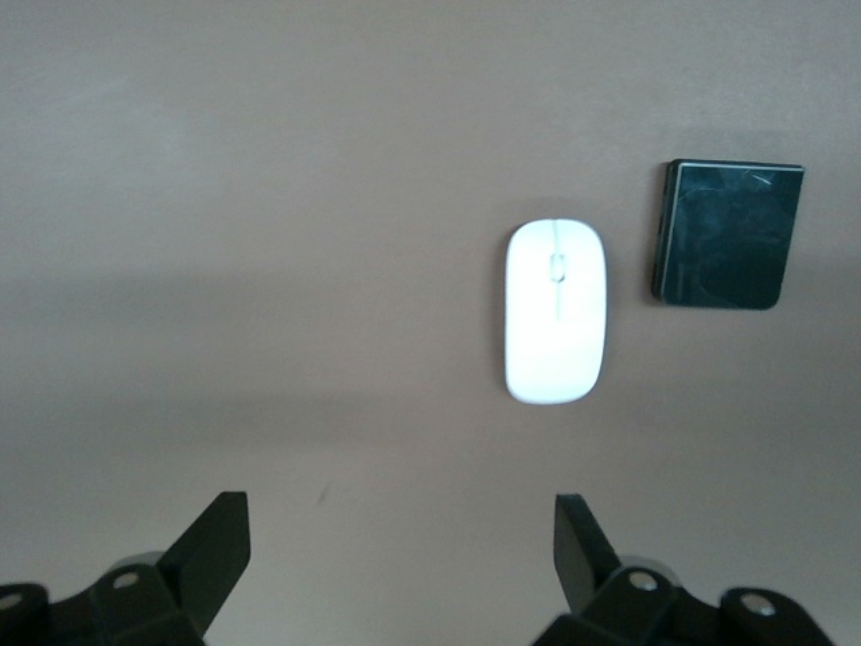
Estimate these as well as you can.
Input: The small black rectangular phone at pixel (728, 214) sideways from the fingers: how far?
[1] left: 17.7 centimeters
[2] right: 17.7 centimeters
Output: [2] right: 17.7 centimeters
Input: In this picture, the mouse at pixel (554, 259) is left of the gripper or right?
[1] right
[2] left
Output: [1] right
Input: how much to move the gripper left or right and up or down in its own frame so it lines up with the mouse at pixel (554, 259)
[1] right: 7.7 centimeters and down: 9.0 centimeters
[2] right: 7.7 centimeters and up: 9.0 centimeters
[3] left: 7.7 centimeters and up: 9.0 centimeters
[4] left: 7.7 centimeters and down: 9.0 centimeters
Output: [2] right: 7.7 centimeters and up: 9.0 centimeters
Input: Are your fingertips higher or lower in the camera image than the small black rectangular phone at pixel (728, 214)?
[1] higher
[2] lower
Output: [2] lower
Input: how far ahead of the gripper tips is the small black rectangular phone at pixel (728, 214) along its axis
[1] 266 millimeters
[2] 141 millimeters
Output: [2] 141 millimeters
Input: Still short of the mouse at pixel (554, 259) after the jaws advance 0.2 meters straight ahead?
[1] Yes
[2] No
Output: [2] No
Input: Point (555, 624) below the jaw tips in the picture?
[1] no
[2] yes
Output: [2] yes
